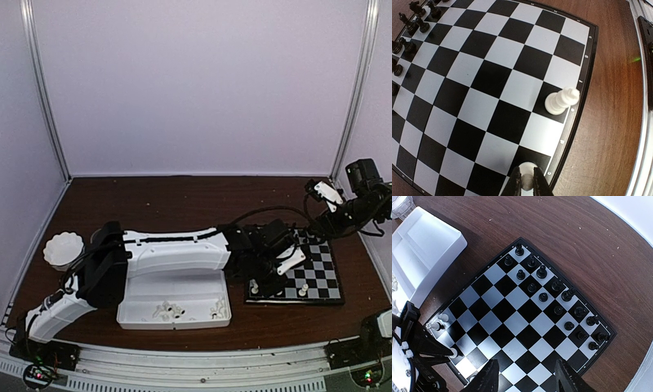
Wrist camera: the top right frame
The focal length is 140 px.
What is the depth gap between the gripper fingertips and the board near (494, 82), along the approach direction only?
Around 5.9 centimeters
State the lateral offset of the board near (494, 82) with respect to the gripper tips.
Left 3.2 centimeters
